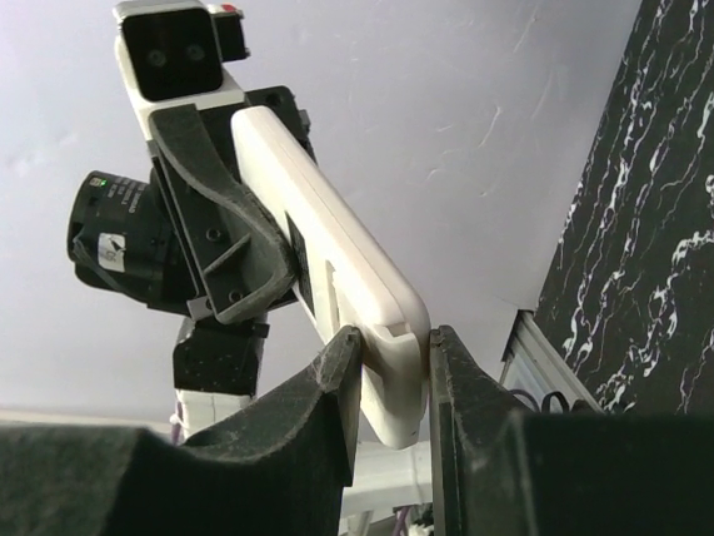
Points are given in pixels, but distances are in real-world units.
Prompt: Between the spot at pixel 251,175 and the spot at pixel 25,514, how far is it? Use a full sentence.
Response: The straight-line distance between the spot at pixel 25,514 and the spot at pixel 251,175 is 18.8 cm.

Prompt: Please report the distance between the lens and the spot at pixel 210,267. Use a full sentence.
Response: The estimated depth of the spot at pixel 210,267 from the camera is 24.5 cm.

Prompt: Estimate how far from the lens the spot at pixel 468,322 is. Use a full sentence.
Response: In this image, the depth of the spot at pixel 468,322 is roughly 84.3 cm.

